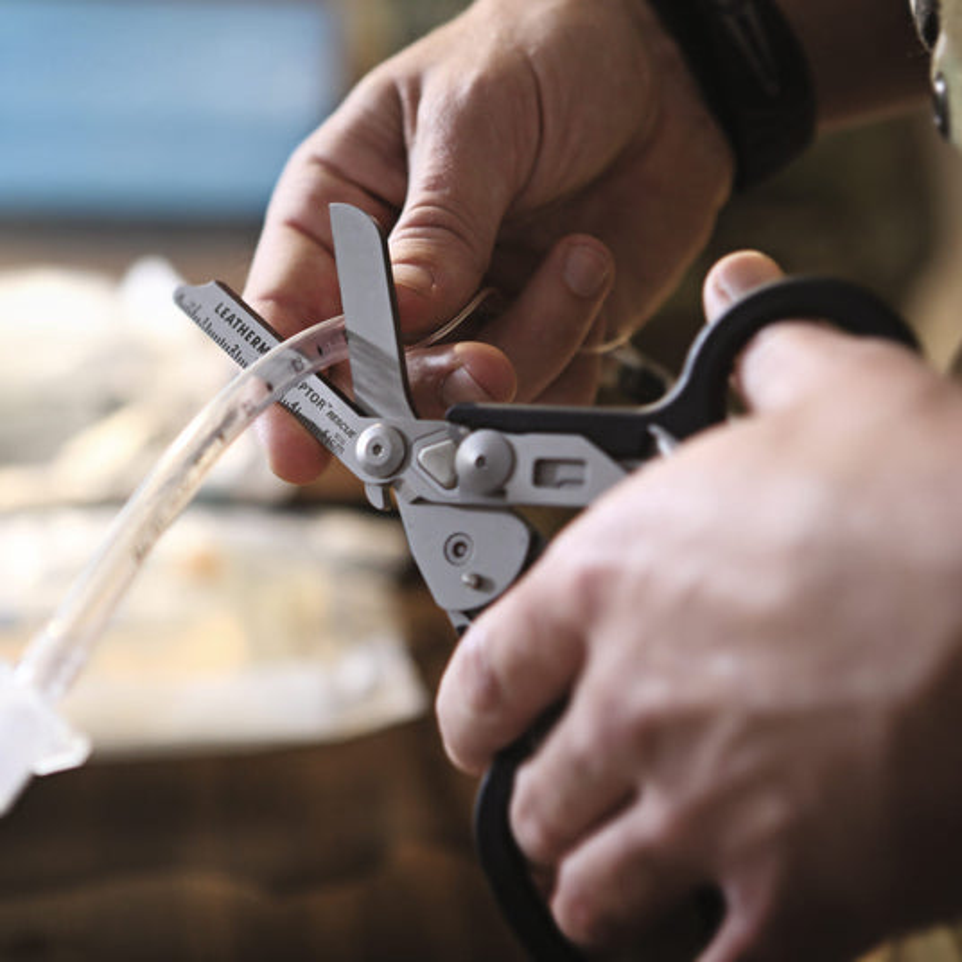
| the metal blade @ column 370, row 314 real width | 11 millimetres. |
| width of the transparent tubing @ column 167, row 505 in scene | 10 millimetres. |
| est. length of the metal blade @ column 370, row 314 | 48 millimetres. |
